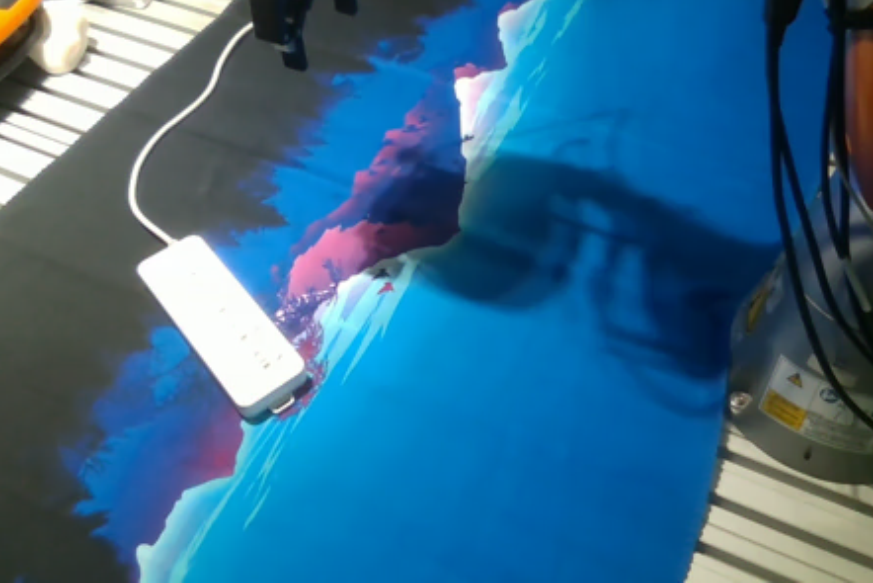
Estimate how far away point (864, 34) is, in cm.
49.8
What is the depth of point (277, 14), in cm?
73.6
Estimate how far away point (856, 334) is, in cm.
66.2
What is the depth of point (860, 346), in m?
0.67
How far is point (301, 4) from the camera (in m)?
0.76
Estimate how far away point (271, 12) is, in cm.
73.6
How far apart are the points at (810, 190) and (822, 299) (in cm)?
9.2
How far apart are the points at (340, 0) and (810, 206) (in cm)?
45.3
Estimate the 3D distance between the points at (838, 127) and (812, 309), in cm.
19.6
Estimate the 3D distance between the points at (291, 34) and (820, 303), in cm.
47.3
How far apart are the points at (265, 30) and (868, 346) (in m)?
0.53
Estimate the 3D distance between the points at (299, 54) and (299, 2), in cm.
4.9
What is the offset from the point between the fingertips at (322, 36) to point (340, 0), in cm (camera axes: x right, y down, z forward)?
1.4, -3.7, 1.8
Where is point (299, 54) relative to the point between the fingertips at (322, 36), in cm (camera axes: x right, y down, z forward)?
-1.5, 2.5, -4.4
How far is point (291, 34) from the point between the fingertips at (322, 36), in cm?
7.1
